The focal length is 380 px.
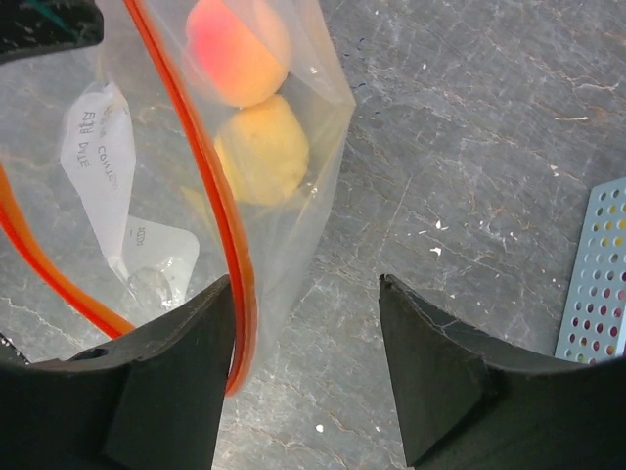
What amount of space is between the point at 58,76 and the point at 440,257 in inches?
16.37

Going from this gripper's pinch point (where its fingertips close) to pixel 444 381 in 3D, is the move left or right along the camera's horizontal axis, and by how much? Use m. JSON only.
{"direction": "right", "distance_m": 0.028}

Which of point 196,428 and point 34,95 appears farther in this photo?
point 34,95

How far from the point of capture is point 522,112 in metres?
0.376

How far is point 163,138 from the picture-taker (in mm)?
372

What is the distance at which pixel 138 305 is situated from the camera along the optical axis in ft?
1.193

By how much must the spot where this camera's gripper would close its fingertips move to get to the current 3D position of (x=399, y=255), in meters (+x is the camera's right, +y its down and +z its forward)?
(0.085, 0.001, 0.218)

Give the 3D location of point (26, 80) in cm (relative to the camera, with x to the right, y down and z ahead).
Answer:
(-28.3, -15.4, 37.4)

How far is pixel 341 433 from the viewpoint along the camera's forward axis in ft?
1.178

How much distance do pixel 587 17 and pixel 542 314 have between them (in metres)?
0.301

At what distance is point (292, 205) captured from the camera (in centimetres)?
36.8

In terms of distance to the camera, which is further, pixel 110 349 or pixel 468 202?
pixel 468 202

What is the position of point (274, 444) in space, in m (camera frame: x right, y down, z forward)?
(-0.036, 0.196, 0.358)

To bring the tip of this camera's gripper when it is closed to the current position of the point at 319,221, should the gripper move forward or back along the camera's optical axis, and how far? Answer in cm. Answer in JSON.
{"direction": "forward", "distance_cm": 21.9}

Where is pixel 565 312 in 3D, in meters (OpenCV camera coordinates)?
(0.239, 0.072, 0.357)

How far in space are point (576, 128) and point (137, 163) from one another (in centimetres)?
43.5

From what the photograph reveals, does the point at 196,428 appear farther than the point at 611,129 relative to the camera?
No

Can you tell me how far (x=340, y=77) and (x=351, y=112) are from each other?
0.036 meters

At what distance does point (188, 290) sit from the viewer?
14.38 inches

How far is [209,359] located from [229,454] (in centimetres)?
30.9

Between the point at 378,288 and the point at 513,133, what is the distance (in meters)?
0.203

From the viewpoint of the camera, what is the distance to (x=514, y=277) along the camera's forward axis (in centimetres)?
36.7

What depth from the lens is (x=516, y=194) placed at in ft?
1.219

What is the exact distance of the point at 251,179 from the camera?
0.364 metres

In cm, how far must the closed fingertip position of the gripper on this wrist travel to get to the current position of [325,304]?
22.1
